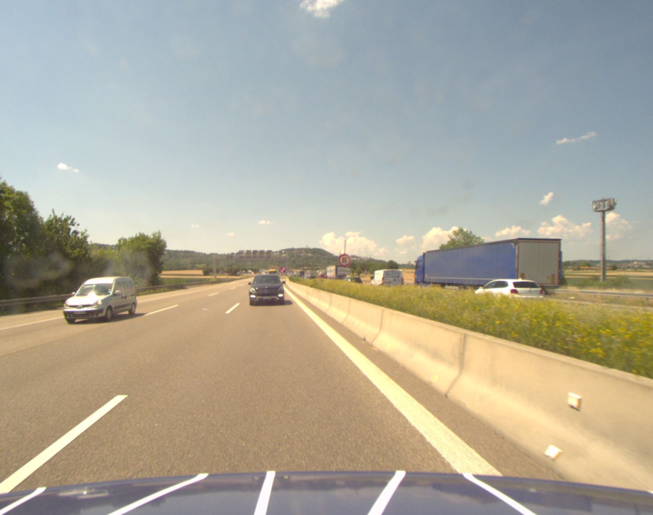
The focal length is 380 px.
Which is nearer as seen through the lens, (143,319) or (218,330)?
(218,330)

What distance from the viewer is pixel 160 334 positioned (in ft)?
35.8

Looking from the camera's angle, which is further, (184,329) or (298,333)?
(184,329)

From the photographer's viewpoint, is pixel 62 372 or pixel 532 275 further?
pixel 532 275

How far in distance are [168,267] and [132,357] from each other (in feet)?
183

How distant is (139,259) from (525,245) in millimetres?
42867

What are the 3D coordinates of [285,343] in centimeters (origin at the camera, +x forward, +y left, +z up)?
(926, 107, -214)

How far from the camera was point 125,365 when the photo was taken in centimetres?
689

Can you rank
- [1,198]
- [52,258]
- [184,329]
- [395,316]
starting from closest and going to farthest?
[395,316], [184,329], [1,198], [52,258]

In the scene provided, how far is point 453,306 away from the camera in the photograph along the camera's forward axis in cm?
767

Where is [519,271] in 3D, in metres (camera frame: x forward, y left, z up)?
(24.15, -10.93, -0.92)

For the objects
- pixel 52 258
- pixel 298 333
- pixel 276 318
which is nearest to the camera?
pixel 298 333

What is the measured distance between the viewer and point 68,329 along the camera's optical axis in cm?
1232

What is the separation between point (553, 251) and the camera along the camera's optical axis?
23.5 metres

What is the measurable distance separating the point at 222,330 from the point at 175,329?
169 centimetres

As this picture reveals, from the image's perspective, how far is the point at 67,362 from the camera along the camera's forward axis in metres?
7.18

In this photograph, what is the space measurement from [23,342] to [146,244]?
43.2m

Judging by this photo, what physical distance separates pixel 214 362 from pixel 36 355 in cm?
449

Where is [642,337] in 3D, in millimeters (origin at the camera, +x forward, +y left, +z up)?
(4177, -3005, -803)

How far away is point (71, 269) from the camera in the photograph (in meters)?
29.1

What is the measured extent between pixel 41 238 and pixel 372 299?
26.6 metres

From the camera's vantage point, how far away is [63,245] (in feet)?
97.3

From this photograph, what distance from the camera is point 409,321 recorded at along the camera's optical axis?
7817 millimetres
